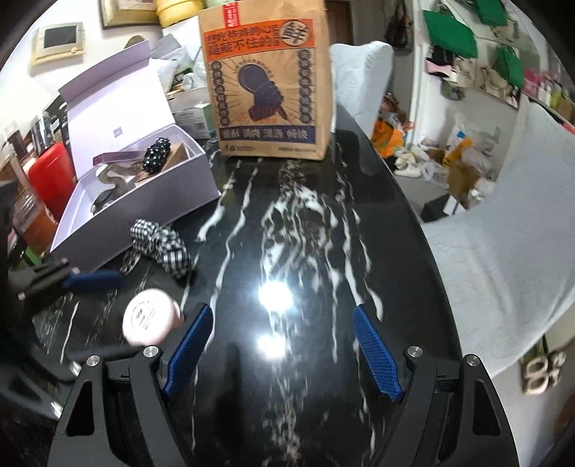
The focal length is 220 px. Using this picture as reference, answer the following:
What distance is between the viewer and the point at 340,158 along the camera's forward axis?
28.5 cm

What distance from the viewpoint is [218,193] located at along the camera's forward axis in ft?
0.815

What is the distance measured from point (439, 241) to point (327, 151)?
0.427 metres

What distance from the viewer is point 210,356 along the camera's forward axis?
0.438ft

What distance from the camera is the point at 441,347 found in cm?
11.6

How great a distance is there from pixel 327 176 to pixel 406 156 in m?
1.733

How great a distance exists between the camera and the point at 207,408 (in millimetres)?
109

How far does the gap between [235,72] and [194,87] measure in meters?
0.271

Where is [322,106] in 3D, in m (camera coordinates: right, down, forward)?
(0.047, -0.166, 0.224)

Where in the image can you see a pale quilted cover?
(503, 230)

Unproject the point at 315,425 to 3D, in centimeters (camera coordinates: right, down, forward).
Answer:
(1.9, 10.7, 9.8)

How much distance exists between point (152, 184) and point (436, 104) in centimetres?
208.0

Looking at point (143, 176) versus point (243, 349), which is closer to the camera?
point (243, 349)

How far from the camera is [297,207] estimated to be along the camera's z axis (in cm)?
22.3

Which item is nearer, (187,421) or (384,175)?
(187,421)

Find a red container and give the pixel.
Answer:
[50,176]

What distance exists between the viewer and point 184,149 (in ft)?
0.987

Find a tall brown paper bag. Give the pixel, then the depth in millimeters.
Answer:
[268,83], 216 millimeters

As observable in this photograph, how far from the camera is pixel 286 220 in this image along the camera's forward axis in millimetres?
212

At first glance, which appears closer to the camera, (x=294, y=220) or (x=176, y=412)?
(x=176, y=412)
